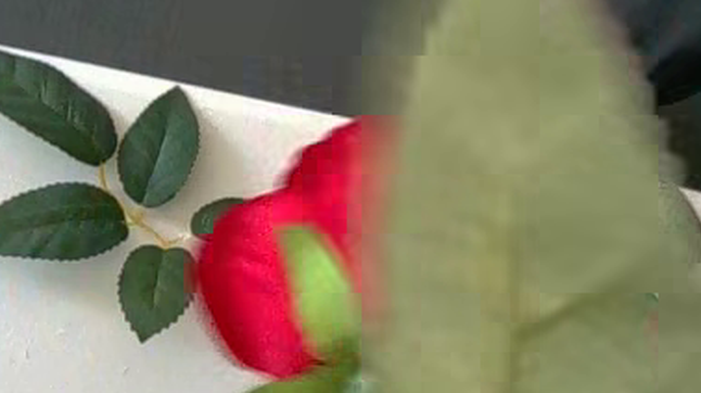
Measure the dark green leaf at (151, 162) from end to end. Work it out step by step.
Actual size ~ 4.7 cm
Opposite edges: (129, 193), (192, 108)
Apparent size = sqrt((192 - 129)**2 + (193 - 108)**2) = 106 px
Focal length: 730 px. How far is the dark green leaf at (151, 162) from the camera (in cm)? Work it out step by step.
Distance from the camera = focal length * actual size / apparent size = 730 * 4.7 / 106 = 32.4 cm
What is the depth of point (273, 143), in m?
0.344
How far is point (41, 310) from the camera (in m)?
0.279
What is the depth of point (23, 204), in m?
0.269
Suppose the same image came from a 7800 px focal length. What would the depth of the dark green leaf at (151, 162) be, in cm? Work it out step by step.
Distance from the camera = focal length * actual size / apparent size = 7800 * 4.7 / 106 = 345.8 cm
